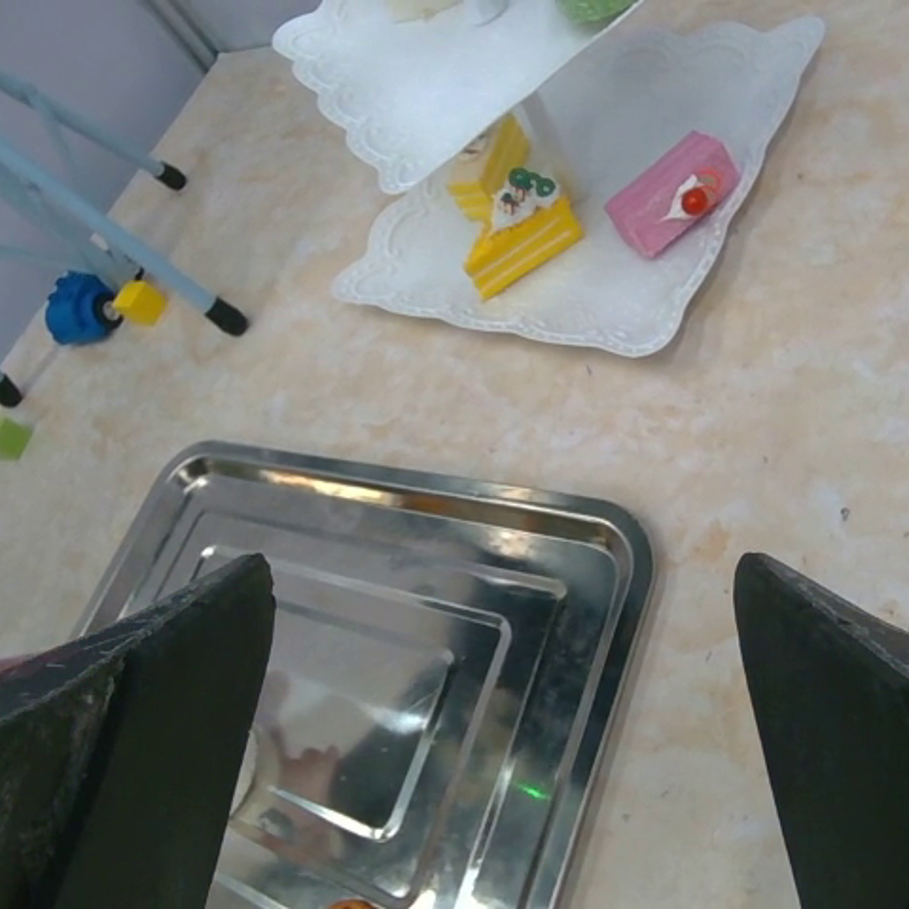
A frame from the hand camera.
(1) Looking at this photo, is the steel tray or the yellow pastry located at <533, 228> farther from where the picture was taken?
Solution: the yellow pastry
(2) Can I get the width of the yellow pastry located at <533, 228>?
Solution: 43 millimetres
(3) How long is the yellow pastry located at <533, 228>?
Solution: 65 millimetres
(4) What's the overall length of the pink pastry located at <677, 190>?
Solution: 69 millimetres
